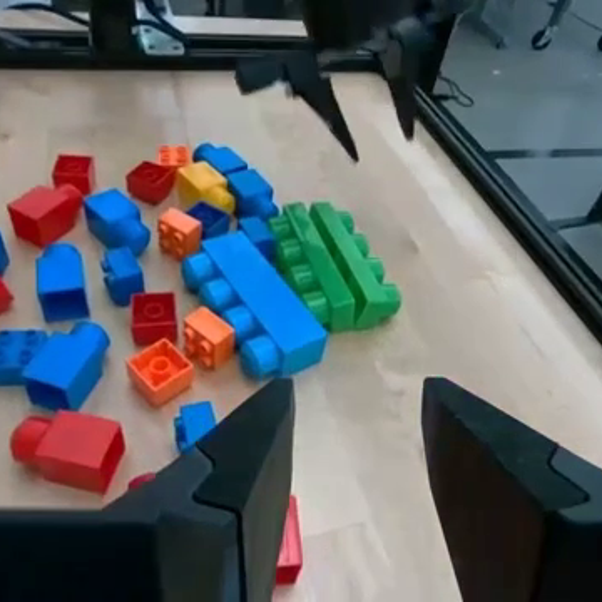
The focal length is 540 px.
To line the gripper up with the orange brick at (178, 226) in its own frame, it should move 11 cm to the left and 4 cm down.
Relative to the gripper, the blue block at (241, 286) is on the left.
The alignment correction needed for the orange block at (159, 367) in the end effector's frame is 11 cm to the left and 11 cm down.
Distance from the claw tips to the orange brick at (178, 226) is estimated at 36 cm.
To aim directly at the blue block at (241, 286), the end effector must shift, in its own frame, down.
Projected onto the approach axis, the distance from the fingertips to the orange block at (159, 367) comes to 23 cm.
